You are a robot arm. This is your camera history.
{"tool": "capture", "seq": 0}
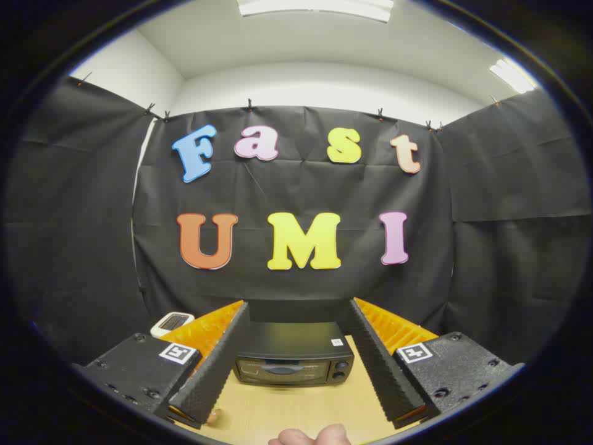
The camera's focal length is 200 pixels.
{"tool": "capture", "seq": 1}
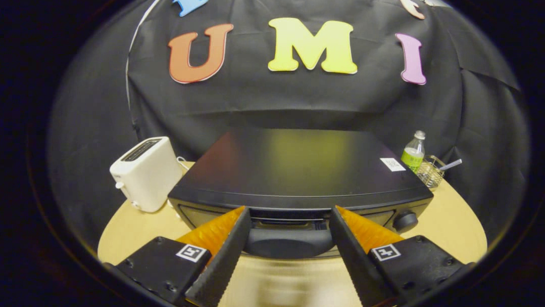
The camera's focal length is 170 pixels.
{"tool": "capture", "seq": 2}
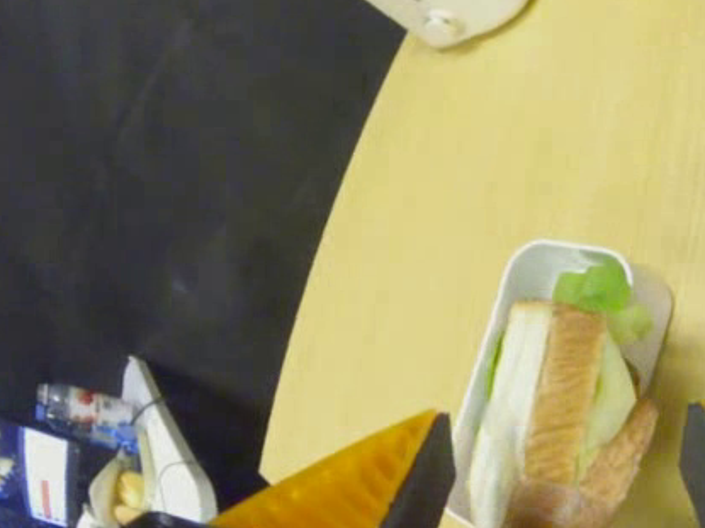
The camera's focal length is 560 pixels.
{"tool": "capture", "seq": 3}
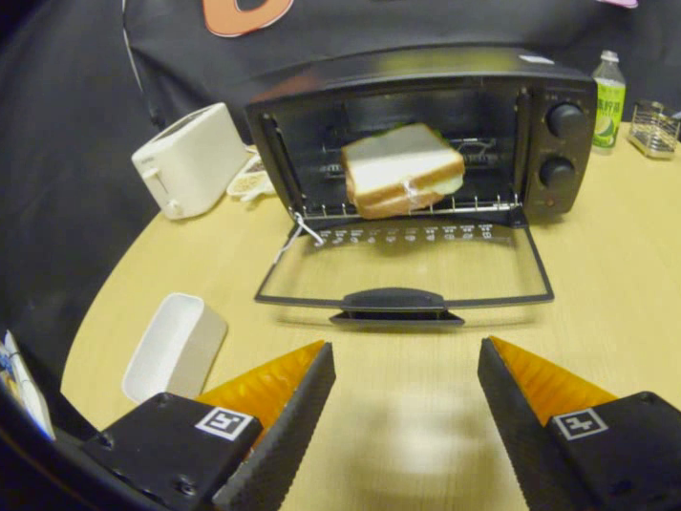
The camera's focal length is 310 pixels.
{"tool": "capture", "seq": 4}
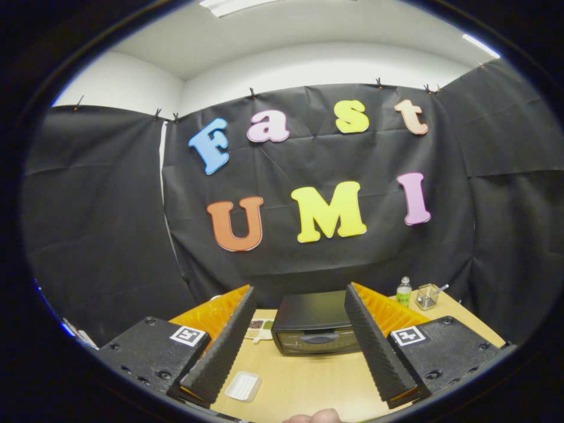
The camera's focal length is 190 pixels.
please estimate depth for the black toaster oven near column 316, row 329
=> ~0.416 meters.
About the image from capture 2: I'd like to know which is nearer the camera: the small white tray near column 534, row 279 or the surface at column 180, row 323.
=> The small white tray near column 534, row 279.
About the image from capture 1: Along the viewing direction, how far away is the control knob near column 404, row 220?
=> ~0.135 meters.
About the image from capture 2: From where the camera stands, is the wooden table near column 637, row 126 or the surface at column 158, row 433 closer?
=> The wooden table near column 637, row 126.
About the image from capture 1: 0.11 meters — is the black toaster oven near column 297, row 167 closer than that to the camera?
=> Nope.
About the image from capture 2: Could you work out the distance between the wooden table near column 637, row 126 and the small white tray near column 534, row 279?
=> ~0.127 meters.
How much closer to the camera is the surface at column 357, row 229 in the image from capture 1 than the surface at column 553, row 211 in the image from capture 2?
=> 0.231 meters.
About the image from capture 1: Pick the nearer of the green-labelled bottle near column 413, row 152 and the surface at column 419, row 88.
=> The green-labelled bottle near column 413, row 152.
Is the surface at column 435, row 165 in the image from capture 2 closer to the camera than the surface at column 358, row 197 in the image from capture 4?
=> Yep.
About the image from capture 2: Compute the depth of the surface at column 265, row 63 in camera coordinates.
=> ~0.861 meters.
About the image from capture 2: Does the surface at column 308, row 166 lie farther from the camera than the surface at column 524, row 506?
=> Yep.
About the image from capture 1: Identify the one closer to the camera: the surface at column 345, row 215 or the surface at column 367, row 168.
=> The surface at column 345, row 215.
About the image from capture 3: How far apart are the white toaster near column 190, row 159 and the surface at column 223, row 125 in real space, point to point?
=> ~0.111 meters.
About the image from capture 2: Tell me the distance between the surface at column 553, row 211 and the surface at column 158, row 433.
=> ~0.824 meters.
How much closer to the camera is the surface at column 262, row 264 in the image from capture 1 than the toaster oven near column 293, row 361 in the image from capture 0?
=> 0.149 meters.
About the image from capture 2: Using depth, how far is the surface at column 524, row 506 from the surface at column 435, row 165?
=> ~0.366 meters.
